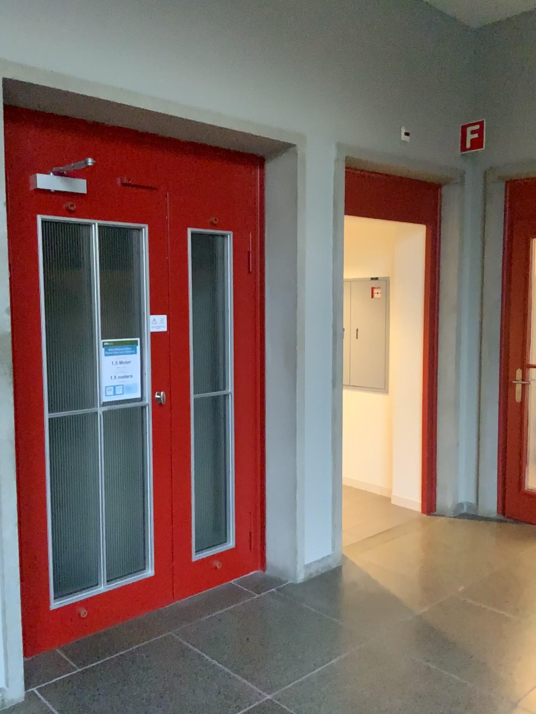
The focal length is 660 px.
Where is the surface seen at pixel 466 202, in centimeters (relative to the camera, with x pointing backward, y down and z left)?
(-457, -108, -138)

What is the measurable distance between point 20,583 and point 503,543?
2906 mm

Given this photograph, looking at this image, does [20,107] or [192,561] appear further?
[192,561]

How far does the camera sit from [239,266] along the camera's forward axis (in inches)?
142

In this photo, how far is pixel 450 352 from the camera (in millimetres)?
4688

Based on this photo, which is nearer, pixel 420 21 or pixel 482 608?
pixel 482 608

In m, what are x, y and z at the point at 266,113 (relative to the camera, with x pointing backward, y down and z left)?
(-3.34, -1.25, 0.01)

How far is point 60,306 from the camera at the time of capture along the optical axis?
2935 millimetres

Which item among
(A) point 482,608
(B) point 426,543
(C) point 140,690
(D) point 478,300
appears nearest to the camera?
(C) point 140,690

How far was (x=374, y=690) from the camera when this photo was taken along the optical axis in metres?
2.64

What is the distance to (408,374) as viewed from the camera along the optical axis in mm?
4904

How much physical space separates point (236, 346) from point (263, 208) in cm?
78

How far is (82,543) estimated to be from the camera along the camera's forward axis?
10.2ft

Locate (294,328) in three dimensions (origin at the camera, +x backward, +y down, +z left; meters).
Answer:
(-3.65, -0.16, -0.15)

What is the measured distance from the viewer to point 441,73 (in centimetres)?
443

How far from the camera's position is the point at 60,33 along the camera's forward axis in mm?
2555

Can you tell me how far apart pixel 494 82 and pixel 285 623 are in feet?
12.5

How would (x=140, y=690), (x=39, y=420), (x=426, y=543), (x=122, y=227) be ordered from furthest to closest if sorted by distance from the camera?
(x=426, y=543), (x=122, y=227), (x=39, y=420), (x=140, y=690)

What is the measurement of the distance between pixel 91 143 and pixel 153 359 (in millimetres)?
1052

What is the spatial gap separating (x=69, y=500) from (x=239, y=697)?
3.78 feet

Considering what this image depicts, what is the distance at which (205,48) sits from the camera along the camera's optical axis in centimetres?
305

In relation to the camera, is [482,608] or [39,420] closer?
[39,420]

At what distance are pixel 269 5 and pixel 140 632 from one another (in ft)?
10.3
